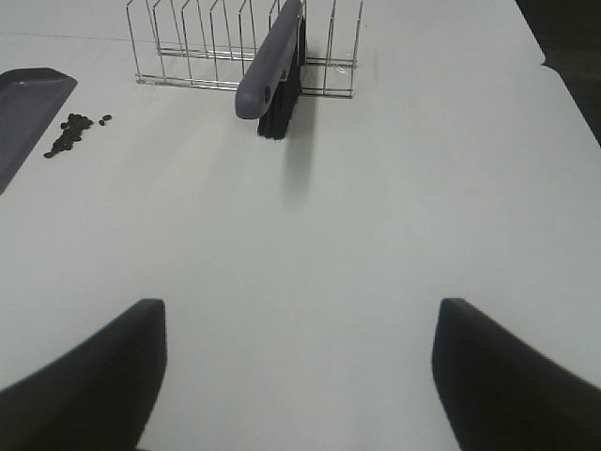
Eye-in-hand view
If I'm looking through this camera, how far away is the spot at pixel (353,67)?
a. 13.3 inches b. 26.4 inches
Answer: b
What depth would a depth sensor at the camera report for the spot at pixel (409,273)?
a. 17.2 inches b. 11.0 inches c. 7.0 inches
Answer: a
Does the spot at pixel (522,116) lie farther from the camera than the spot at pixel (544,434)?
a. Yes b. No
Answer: a
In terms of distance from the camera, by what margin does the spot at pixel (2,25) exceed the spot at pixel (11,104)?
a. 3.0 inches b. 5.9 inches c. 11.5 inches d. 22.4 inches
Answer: b
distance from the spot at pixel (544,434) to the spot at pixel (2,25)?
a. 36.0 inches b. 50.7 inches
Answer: a
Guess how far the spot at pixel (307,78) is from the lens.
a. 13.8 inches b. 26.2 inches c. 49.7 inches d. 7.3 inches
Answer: b
